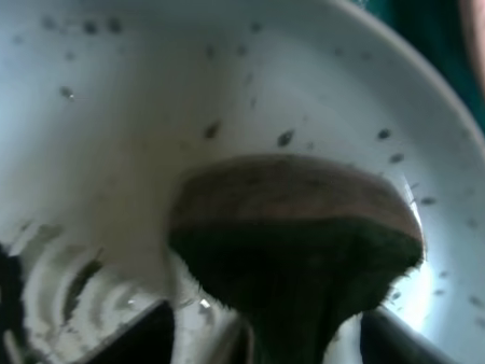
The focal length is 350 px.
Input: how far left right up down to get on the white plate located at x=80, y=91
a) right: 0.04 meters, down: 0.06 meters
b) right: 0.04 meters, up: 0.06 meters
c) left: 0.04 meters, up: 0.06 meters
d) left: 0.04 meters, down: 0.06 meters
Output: c)
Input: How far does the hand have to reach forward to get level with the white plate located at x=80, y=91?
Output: 0.01 meters
